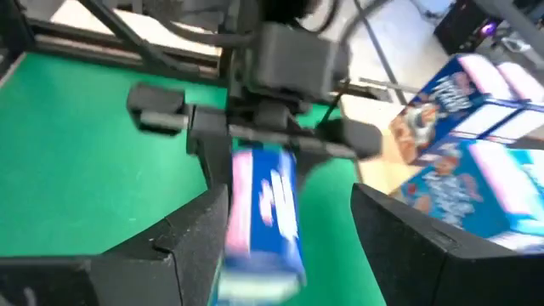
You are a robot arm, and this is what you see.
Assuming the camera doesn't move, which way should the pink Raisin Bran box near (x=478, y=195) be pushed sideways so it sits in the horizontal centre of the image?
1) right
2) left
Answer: 2
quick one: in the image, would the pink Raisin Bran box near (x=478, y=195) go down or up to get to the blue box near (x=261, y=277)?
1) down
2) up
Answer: 1
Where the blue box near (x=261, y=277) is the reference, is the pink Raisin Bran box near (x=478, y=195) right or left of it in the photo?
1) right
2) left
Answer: 1
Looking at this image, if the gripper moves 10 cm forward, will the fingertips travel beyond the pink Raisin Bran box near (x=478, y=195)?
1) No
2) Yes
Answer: 2
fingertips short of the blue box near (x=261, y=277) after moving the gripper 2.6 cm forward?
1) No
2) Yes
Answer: 1
